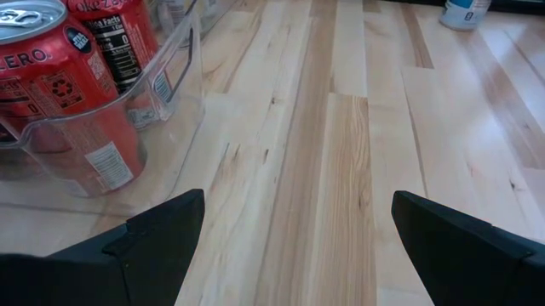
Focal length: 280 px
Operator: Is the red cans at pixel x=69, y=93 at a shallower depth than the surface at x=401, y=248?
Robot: Yes.
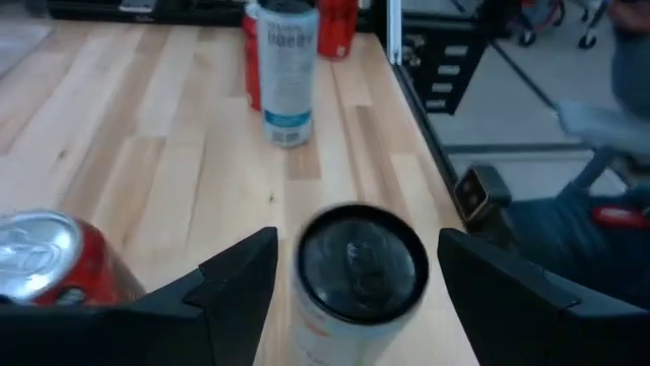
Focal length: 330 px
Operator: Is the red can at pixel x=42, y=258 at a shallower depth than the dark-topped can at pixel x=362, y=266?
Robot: No.
